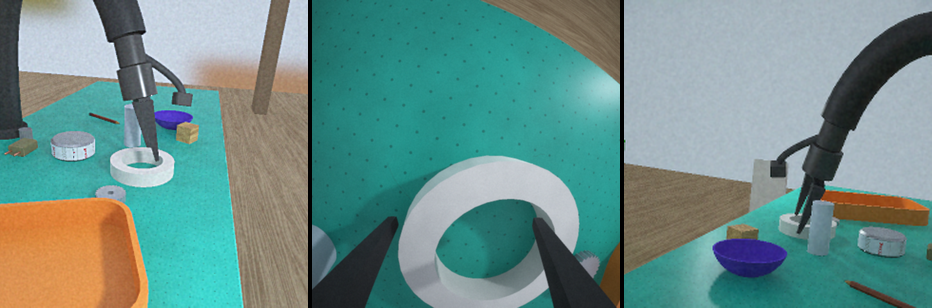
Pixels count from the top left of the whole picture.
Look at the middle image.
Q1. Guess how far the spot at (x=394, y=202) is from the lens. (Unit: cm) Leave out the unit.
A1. 11.1

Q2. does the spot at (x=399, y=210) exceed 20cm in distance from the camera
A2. no

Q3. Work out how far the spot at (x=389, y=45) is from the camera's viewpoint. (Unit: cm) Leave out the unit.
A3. 10.0

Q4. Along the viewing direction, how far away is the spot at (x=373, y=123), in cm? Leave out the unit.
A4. 10.4

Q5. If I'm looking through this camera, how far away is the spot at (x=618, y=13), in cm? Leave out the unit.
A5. 84.3

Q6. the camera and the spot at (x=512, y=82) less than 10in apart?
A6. yes

